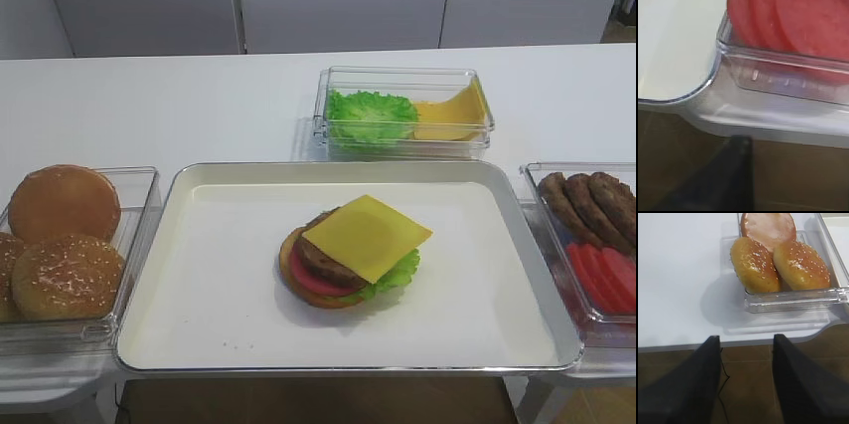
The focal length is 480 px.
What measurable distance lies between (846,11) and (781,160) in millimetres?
900

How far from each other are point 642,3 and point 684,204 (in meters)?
0.300

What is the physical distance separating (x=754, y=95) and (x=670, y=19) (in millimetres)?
90

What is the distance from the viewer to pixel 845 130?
0.297 m

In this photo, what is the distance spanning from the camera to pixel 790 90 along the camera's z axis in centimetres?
30.4

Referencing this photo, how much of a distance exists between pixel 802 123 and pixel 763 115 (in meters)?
0.025

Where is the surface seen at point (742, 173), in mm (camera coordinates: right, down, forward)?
(0, 14, 102)

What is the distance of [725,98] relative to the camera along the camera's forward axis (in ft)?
1.039

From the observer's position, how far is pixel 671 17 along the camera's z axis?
1.165 ft

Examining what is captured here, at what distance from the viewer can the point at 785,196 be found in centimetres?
114.5

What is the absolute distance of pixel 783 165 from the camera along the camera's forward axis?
118.8 centimetres

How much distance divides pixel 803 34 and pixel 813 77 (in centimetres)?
2.7

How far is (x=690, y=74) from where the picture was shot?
0.325 metres

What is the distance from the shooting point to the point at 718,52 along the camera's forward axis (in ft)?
0.991

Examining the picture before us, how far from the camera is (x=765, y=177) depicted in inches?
46.30

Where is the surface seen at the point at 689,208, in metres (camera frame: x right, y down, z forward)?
(-0.009, 0.017, 0.084)

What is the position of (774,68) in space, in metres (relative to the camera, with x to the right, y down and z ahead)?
(0.018, -0.022, 0.286)

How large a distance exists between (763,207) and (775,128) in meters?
0.865
